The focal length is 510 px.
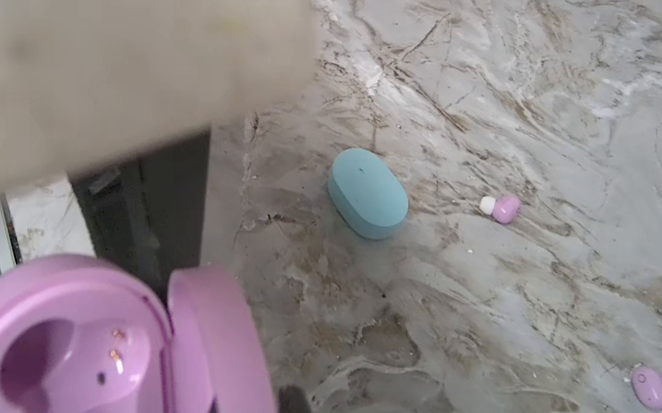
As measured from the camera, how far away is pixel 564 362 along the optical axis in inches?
13.77

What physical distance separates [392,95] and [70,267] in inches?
14.41

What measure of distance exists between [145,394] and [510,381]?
0.922 feet

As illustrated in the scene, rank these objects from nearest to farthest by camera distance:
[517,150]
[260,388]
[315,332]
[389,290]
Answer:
[260,388]
[315,332]
[389,290]
[517,150]

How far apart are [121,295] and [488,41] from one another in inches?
18.33

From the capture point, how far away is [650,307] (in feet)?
1.26

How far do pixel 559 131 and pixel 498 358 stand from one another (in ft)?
0.66

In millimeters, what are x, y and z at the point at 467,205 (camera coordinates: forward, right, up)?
(389, 95, 4)

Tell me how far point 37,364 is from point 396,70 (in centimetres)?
39.3

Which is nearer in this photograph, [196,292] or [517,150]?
[196,292]

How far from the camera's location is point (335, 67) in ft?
1.40

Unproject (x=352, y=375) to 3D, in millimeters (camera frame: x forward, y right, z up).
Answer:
(312, 9, -88)

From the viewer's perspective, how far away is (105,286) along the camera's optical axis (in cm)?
8.9

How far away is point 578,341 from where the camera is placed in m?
0.36

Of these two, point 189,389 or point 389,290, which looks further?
point 389,290

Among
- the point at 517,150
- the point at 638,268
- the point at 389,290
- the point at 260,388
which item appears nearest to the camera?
the point at 260,388

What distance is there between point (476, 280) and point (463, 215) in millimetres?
46

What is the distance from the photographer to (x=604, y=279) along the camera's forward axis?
1.269 ft

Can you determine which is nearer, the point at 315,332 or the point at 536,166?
the point at 315,332

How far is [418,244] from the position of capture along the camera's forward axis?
36.4 cm

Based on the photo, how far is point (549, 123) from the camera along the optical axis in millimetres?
451

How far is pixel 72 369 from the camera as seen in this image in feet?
0.30

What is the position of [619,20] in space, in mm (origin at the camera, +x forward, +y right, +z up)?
(547, 291, 183)
